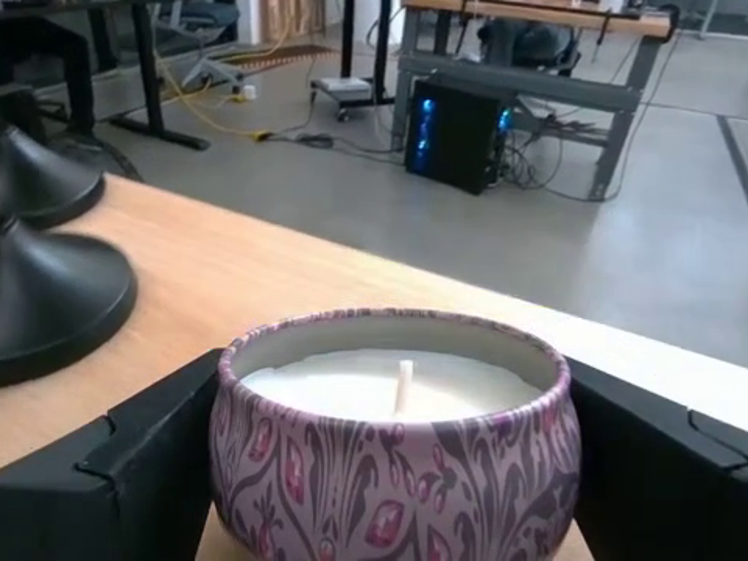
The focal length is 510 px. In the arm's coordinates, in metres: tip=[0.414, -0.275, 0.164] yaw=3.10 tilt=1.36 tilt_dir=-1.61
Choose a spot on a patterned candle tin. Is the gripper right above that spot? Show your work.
Patterned candle tin: pixel (396, 429)
Where the gripper would land: (391, 367)
Offset right in the image ≈ -0.003 m
Offset up in the image ≈ -0.038 m
Image right, in the arm's axes = (cos(yaw), sin(yaw)) = (cos(3.10), sin(3.10)) = (-0.999, 0.042)
Image up, in the arm's axes = (-sin(yaw), cos(yaw)) = (-0.042, -0.999)
Move = offset right × image right + offset up × image up = -0.003 × (-0.999, 0.042) + (-0.038) × (-0.042, -0.999) = (0.005, 0.038) m
Target = tip + move = (0.414, -0.275) + (0.005, 0.038) = (0.419, -0.237) m
Distance to move = √(0.005² + 0.038²) = 0.038 m
Lined up (within 0.02 m)? 0.038 ≥ 0.02, so no
